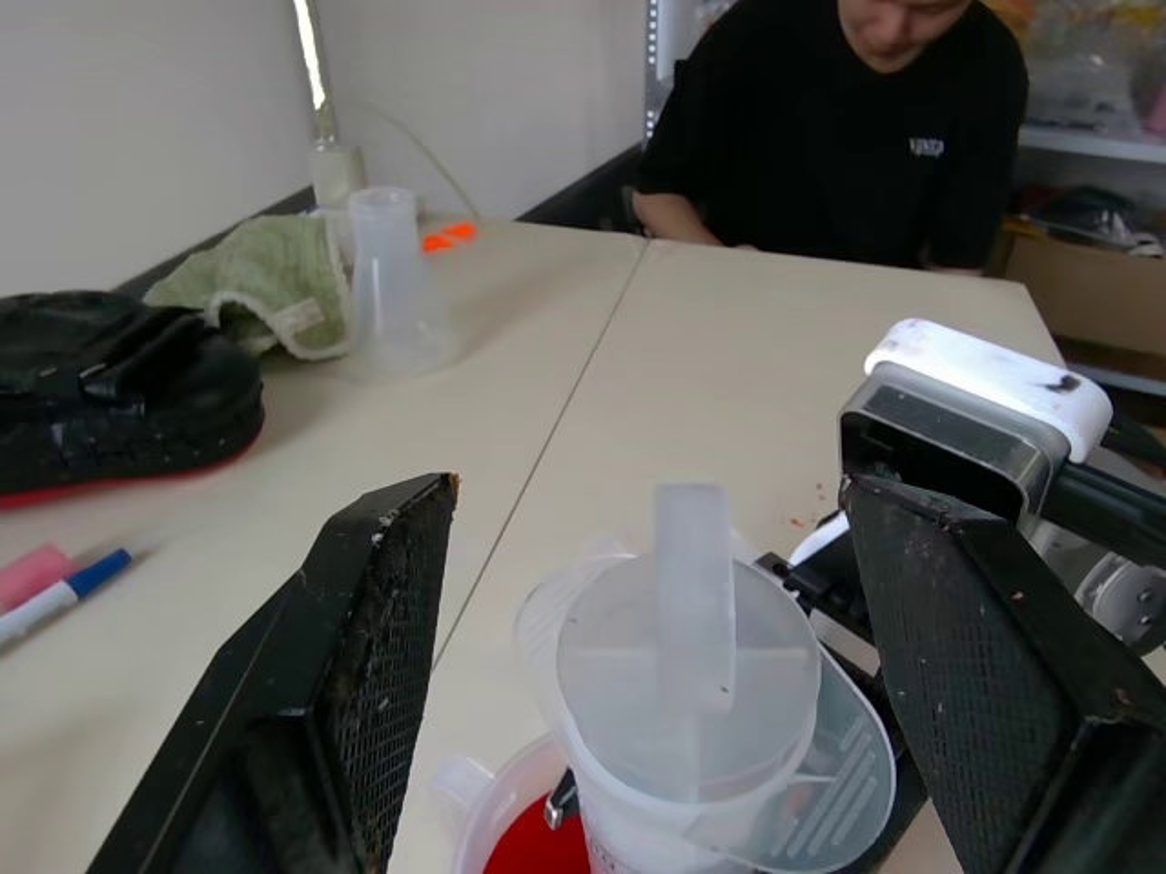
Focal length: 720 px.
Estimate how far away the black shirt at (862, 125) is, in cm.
96.9
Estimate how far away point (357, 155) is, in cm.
76.0
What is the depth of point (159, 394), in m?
0.431
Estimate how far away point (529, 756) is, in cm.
20.7
